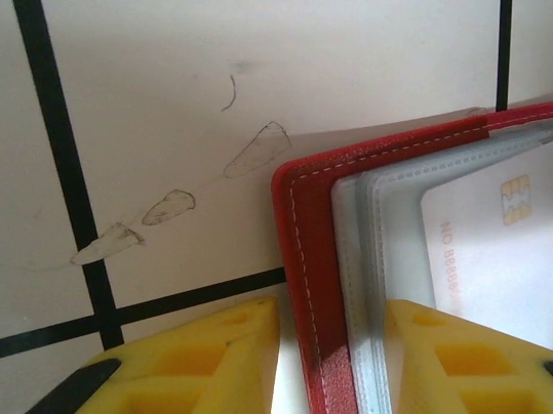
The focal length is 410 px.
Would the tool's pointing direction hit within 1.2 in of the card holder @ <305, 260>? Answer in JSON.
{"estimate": true}
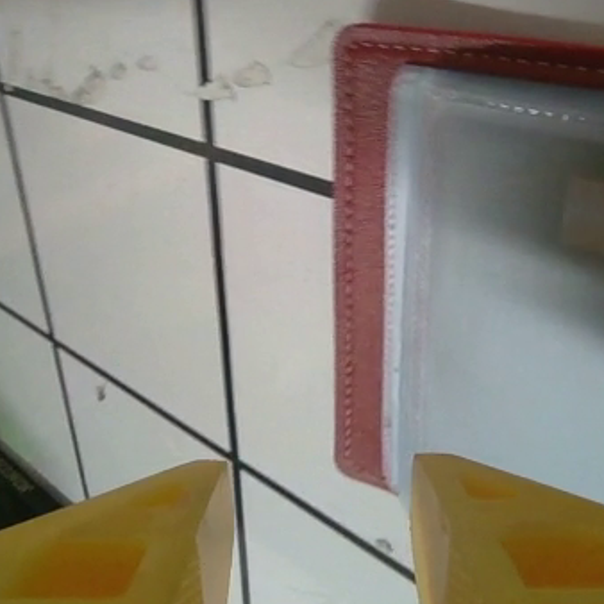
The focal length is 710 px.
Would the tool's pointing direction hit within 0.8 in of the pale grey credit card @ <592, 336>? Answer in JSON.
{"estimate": false}
